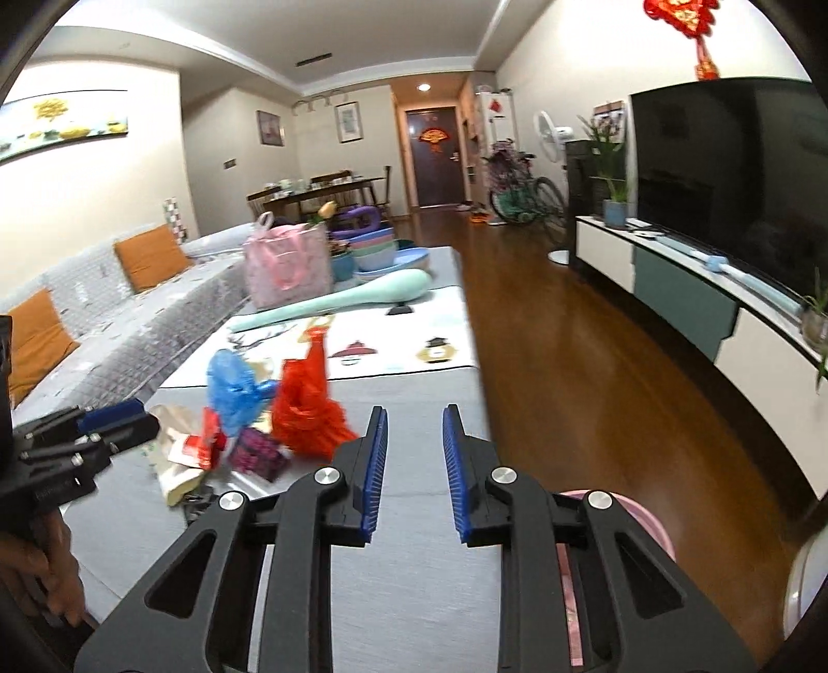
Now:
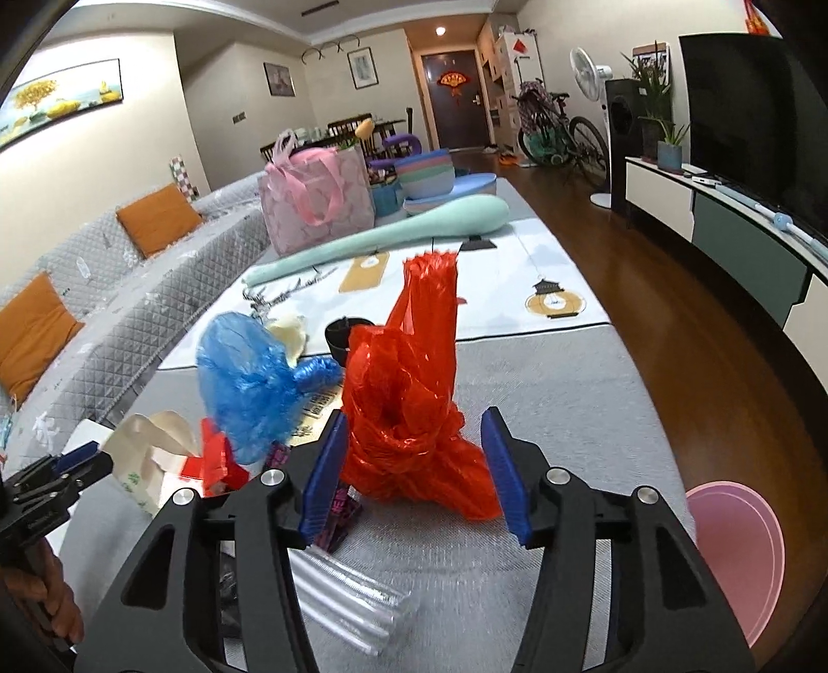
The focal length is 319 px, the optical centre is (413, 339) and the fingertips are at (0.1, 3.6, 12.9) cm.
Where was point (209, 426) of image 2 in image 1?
[209, 410]
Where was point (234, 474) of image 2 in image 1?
[221, 441]
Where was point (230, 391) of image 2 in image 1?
[222, 391]
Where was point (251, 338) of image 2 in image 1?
[236, 365]
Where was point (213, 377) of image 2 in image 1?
[214, 383]
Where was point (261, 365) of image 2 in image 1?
[240, 380]
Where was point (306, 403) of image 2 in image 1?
[264, 404]
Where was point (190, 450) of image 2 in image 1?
[190, 431]
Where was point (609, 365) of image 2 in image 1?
[458, 393]
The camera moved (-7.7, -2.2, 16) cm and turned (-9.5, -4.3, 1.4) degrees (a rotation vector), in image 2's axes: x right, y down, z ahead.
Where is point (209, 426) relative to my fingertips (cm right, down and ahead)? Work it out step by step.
In image 1: (209, 410)
Lens distortion: too large to triangulate
Depth: about 16.8 cm
Right of the camera: about -13.1 cm
Down from the camera: about 5.6 cm
From the fingertips = (right, down, depth) - fingertips = (-13.1, 5.6, 16.8) - (0.1, 3.6, 12.9) = (-13.2, 2.0, 3.9) cm
Would the fingertips close on that exact spot? no
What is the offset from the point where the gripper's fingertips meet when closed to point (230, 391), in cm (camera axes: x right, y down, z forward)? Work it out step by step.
In image 1: (222, 391)
Lens distortion: too large to triangulate
Depth: about 17.5 cm
Right of the camera: about -11.6 cm
Down from the camera: about 3.2 cm
From the fingertips = (right, down, depth) - fingertips = (-11.6, 3.2, 17.5) - (0.1, 3.6, 12.9) = (-11.7, -0.4, 4.6) cm
Would the fingertips close on that exact spot? no
